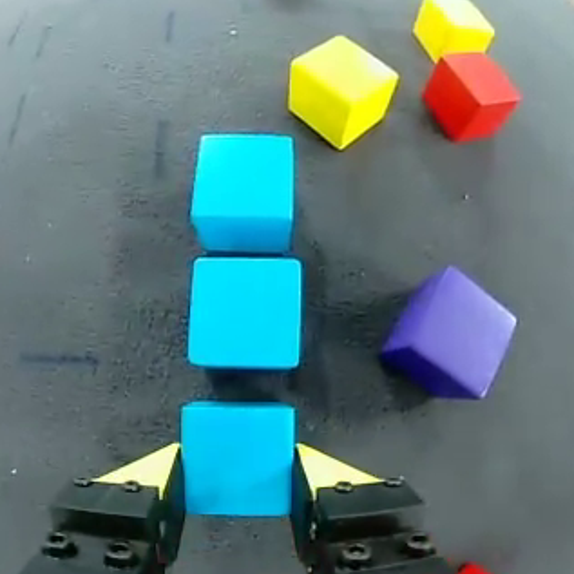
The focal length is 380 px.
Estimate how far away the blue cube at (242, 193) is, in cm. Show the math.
Real span ≈ 3.0 cm
Opposite edges: (194, 193), (294, 193)
Span in pixels = 294 - 194 = 100 px
Depth = focal length · real span / span in pixels = 380 · 3.0 / 100 = 11.4 cm
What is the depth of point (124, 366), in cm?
13.2
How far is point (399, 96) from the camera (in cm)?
14.9
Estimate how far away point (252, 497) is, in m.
0.093
